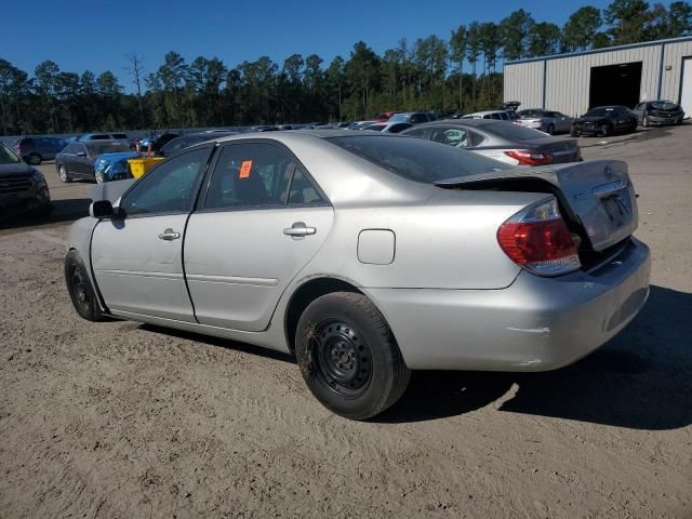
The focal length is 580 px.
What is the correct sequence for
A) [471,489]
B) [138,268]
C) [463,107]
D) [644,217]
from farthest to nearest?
[463,107] > [644,217] > [138,268] > [471,489]

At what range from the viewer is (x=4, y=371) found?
13.7 ft

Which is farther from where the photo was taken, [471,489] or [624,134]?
[624,134]

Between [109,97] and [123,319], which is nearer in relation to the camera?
[123,319]

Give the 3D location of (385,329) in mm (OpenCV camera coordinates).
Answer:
(199, 352, 2908)

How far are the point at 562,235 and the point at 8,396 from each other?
11.6 feet

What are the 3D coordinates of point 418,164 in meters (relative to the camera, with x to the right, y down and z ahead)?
(0.43, -0.56, 3.40)

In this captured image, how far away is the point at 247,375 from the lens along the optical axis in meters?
3.88

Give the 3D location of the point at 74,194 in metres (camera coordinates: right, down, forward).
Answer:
(-7.95, -1.91, 16.84)

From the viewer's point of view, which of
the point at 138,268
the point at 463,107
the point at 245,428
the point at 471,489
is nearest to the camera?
the point at 471,489

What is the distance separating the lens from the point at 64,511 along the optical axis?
2555 millimetres

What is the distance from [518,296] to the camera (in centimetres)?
253

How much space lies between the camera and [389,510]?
244cm

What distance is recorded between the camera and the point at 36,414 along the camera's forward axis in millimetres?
3486

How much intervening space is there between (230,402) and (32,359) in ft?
6.23

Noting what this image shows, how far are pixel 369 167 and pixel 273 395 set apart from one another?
1.53 metres

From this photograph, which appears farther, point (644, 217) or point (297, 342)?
point (644, 217)

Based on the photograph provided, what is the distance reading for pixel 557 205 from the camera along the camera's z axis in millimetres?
2695

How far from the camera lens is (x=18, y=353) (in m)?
4.53

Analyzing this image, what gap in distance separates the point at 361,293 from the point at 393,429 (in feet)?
2.48

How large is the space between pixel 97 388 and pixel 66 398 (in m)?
0.19

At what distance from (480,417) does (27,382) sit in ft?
9.99

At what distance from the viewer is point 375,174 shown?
10.1ft
